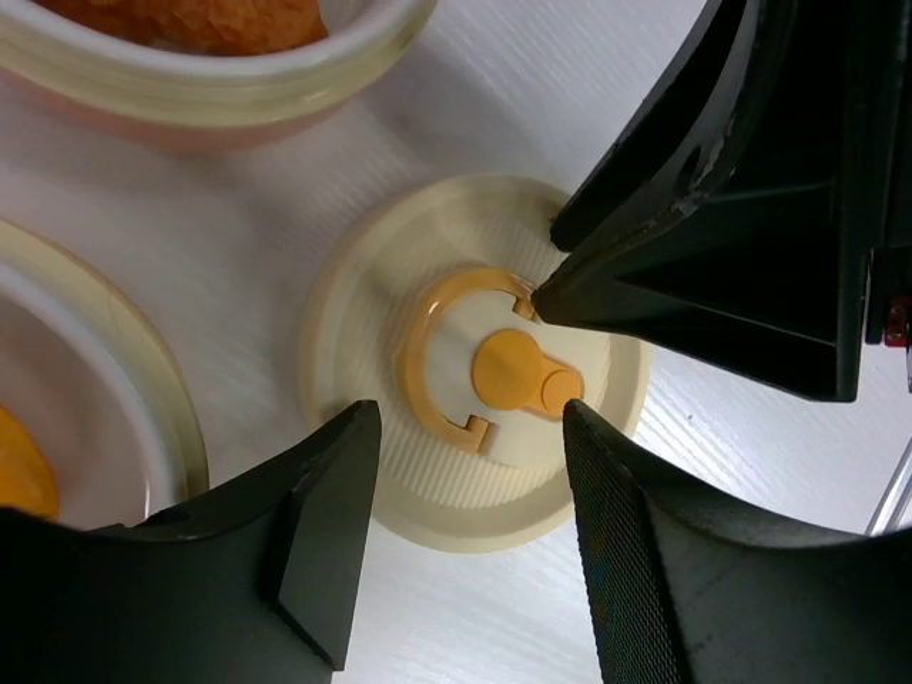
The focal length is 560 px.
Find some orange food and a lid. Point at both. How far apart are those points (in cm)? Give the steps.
Orange food: pixel (26, 478), depth ~ 10.1 cm
Lid: pixel (422, 324), depth ~ 15.6 cm
Difference in the image plane ~ 7.5 cm
Depth difference = 15.6 - 10.1 = 5.5 cm
Distance = sqrt(difference in the image plane**2 + depth difference**2) = sqrt(7.5**2 + 5.5**2) = 9.3 cm
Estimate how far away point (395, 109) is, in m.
0.163
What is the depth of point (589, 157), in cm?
19.4
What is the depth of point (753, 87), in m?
0.071
